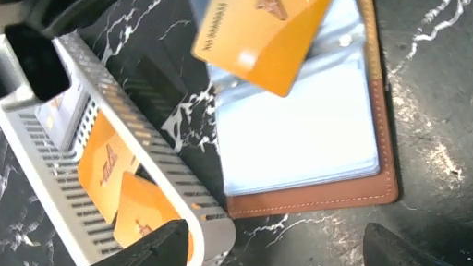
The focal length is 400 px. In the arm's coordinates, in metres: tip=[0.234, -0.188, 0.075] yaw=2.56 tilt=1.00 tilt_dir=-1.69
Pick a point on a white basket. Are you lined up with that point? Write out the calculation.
White basket: at (49, 165)
Spot straight below the gripper: (347, 216)
Gap right in the image ≈ -0.249 m
Gap up in the image ≈ 0.026 m
Image right, in the arm's axes = (cos(yaw), sin(yaw)) = (cos(2.56), sin(2.56)) = (-0.836, 0.549)
Image up, in the arm's axes = (-sin(yaw), cos(yaw)) = (-0.549, -0.836)
Move = gap right * image right + gap up * image up = -0.249 * (-0.836, 0.549) + 0.026 * (-0.549, -0.836) = (0.194, -0.158) m
Goal = tip + move = (0.234, -0.188) + (0.194, -0.158) = (0.428, -0.346) m
Length of the move = sqrt(0.194^2 + (-0.158)^2) = 0.250 m
Lined up (within 0.02 m)? 0.250 >= 0.02, so no
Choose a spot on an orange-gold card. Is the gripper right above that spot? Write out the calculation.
Orange-gold card: at (266, 5)
Spot straight below the gripper: (347, 216)
Gap right in the image ≈ -0.031 m
Gap up in the image ≈ 0.104 m
Image right, in the arm's axes = (cos(yaw), sin(yaw)) = (cos(2.56), sin(2.56)) = (-0.836, 0.549)
Image up, in the arm's axes = (-sin(yaw), cos(yaw)) = (-0.549, -0.836)
Move = gap right * image right + gap up * image up = -0.031 * (-0.836, 0.549) + 0.104 * (-0.549, -0.836) = (-0.031, -0.104) m
Goal = tip + move = (0.234, -0.188) + (-0.031, -0.104) = (0.203, -0.292) m
Length of the move = sqrt((-0.031)^2 + (-0.104)^2) = 0.109 m
Lined up (within 0.02 m)? 0.109 >= 0.02, so no
